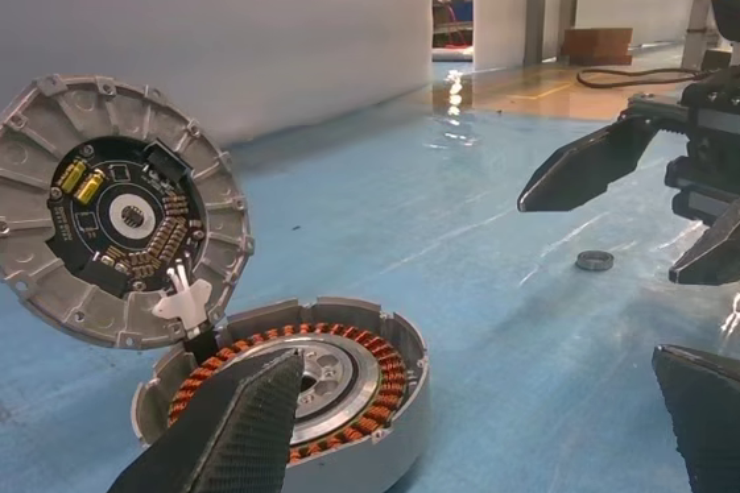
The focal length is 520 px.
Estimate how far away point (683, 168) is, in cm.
22.9
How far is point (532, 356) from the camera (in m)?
0.229
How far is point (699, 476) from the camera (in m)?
0.085
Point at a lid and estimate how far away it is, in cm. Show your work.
Location: (127, 243)
Endpoints: (126, 85), (126, 347)
Apparent span = 347 - 85 = 262 px
Actual span ≈ 9.2 cm
Distance from the camera = focal length · actual span / apparent span = 520 · 9.2 / 262 = 18.3 cm
